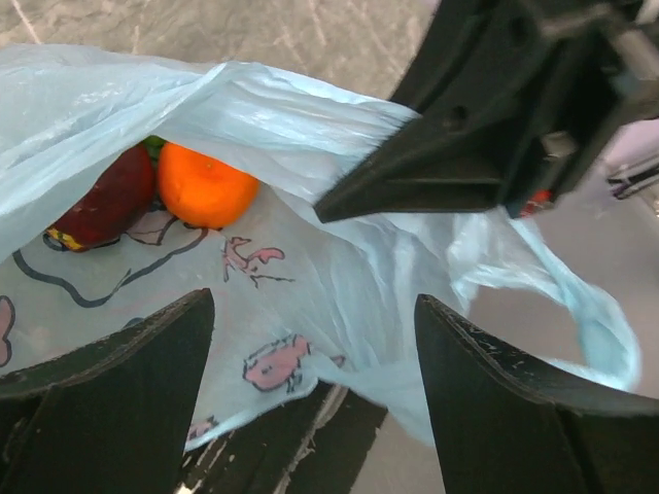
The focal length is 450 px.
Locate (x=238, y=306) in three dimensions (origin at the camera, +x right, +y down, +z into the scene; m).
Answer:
(-0.071, 0.046, 0.348)

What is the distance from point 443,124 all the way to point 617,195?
64.8 centimetres

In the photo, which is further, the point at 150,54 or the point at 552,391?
the point at 150,54

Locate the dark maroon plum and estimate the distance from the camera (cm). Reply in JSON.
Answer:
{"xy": [106, 202], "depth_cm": 29.0}

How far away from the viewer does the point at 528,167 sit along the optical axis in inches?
6.45

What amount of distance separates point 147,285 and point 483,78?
28.2 centimetres

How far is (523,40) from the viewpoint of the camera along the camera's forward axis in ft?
0.398

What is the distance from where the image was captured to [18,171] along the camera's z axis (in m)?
0.130

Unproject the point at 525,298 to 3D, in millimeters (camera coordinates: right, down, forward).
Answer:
(230, 61, 518)

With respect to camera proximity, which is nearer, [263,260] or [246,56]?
[263,260]

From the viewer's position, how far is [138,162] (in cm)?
31.6

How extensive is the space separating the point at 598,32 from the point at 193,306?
131mm

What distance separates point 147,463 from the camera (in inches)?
3.73

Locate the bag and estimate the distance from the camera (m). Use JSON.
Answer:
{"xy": [19, 114], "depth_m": 0.135}

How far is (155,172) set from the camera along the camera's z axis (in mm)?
337

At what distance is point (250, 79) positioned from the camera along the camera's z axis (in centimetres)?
14.6

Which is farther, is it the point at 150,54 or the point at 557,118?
the point at 150,54

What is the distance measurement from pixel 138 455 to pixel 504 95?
0.132 meters

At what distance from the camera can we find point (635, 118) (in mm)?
136
